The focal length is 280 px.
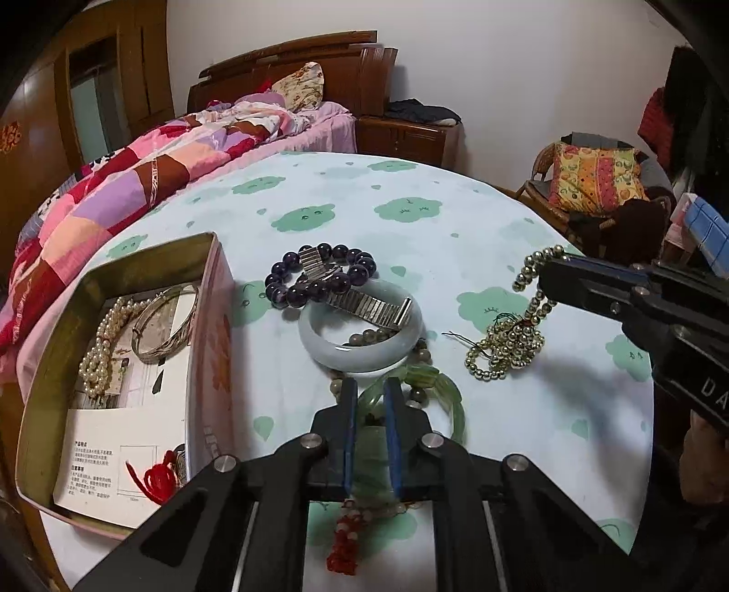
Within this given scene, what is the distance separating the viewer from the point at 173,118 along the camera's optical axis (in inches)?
82.88

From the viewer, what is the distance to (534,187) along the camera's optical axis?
0.844 meters

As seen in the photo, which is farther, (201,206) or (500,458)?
(201,206)

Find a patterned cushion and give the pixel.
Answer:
[597,180]

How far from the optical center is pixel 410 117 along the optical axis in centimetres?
127.8

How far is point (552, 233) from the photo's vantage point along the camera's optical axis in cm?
24.9

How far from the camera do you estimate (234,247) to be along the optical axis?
0.238 meters

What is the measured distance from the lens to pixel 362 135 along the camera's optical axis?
54.26 inches

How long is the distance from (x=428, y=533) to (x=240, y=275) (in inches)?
8.70

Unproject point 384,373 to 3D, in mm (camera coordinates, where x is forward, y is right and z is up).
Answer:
(140, 8, -30)

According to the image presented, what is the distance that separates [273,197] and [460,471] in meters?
0.324

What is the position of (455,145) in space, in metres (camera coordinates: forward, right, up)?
(1.411, 0.527, 1.010)

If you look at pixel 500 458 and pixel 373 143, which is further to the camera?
pixel 373 143

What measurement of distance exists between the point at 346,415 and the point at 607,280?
0.114 meters

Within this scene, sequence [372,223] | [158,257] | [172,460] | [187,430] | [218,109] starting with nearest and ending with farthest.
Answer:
[187,430] → [172,460] → [158,257] → [372,223] → [218,109]

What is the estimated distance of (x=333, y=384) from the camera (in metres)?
0.148

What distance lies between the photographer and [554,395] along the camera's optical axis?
136 millimetres

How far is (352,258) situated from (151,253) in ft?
0.545
